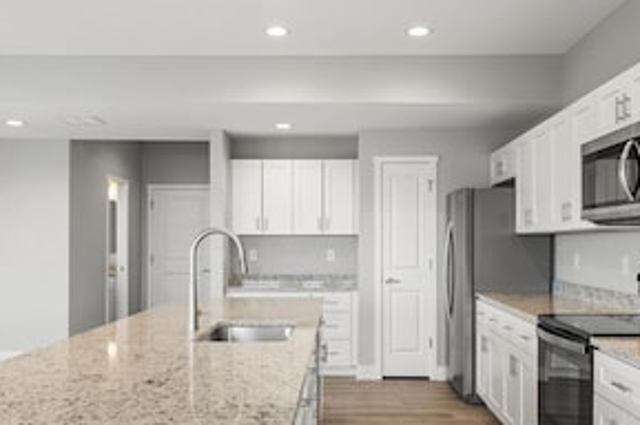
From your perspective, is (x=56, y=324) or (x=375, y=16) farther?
(x=56, y=324)

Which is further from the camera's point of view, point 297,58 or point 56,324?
point 56,324

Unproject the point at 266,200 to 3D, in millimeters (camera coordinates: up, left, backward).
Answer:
(110, 527, -6542)

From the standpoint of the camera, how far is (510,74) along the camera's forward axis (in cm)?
483

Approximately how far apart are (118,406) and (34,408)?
19 centimetres

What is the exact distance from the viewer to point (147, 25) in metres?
4.21

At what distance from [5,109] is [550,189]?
4.09m

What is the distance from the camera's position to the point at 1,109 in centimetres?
518

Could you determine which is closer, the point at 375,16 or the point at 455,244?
the point at 375,16

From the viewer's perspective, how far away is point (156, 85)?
490 centimetres

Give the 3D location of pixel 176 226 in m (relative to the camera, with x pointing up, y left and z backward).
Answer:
(-0.20, 1.85, -8.46)

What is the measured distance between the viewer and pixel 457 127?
592 centimetres

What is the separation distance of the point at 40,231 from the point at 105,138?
3.95 ft

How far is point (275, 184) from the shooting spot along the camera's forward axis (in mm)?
6536

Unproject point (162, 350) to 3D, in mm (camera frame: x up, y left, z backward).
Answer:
(-506, 570, -2368)

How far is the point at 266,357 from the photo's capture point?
220cm

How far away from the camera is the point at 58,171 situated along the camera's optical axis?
676 centimetres

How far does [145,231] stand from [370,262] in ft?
11.9

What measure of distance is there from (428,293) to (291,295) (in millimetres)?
1280

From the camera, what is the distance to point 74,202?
6834mm

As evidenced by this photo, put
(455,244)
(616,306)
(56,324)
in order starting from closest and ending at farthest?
(616,306) → (455,244) → (56,324)

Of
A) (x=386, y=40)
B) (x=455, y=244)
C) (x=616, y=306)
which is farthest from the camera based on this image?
(x=455, y=244)

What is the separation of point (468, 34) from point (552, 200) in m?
1.22
